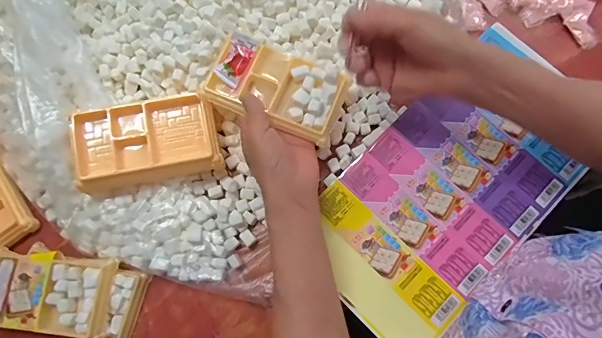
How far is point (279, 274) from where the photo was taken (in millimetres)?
322

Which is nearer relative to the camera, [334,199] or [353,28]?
[353,28]

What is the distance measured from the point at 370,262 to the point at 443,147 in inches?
5.67

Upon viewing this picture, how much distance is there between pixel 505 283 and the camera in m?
0.343

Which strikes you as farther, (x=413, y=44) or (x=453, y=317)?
(x=453, y=317)

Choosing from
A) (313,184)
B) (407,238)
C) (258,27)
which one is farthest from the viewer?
(258,27)

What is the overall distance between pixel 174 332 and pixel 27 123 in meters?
0.261

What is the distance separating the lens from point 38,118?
39.6cm

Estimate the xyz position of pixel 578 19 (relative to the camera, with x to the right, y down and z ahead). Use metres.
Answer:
(0.314, -0.170, 0.442)

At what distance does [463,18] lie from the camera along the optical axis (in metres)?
0.450

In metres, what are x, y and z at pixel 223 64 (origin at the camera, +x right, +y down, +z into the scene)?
(-0.077, -0.104, 0.389)

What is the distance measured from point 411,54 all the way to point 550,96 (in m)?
0.118

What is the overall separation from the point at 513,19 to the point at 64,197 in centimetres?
53.5

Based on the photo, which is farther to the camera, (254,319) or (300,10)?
(300,10)

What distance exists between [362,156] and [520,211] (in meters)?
0.167

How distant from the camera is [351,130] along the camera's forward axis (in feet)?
1.395

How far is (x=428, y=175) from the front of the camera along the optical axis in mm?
405

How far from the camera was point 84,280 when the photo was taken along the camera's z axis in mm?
384

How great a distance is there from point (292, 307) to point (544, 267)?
0.210 m

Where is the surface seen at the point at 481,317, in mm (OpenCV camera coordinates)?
(146, 119, 314)

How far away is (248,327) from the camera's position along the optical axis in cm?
38.3

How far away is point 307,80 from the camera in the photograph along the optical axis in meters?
0.392

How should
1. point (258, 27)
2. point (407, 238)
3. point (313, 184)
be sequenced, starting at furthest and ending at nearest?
point (258, 27), point (407, 238), point (313, 184)
